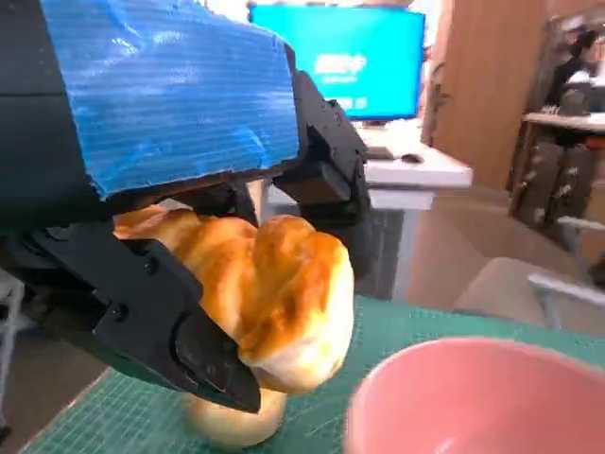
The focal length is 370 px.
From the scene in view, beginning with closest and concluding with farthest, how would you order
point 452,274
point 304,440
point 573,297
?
point 304,440 → point 573,297 → point 452,274

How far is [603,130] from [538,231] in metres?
0.86

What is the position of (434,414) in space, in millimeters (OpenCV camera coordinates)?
(93, 130, 257)

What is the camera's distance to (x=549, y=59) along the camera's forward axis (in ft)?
10.23

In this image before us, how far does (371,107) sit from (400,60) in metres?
0.17

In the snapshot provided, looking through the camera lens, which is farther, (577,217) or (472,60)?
(472,60)

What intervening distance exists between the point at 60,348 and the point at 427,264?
197.9cm

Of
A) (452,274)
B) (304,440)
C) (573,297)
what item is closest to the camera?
(304,440)

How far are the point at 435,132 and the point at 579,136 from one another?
64.69 inches

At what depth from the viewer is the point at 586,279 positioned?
3.991ft

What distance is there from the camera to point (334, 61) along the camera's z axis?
123.5 centimetres

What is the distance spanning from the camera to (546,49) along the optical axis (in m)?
3.15

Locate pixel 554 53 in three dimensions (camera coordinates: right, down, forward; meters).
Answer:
(2.126, -1.477, 3.081)

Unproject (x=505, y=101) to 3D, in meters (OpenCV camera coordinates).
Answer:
(1.963, -1.228, 3.537)

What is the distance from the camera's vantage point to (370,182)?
1.20m

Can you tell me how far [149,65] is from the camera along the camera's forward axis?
0.06 meters

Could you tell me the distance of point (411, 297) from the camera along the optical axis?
1918 millimetres

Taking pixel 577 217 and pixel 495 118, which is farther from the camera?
pixel 495 118

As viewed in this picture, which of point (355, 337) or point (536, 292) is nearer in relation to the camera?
point (355, 337)

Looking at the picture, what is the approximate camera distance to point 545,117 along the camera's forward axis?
2.80 m

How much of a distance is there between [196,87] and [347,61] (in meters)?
1.30

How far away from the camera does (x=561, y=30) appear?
2.97 m

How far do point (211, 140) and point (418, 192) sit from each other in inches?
48.01
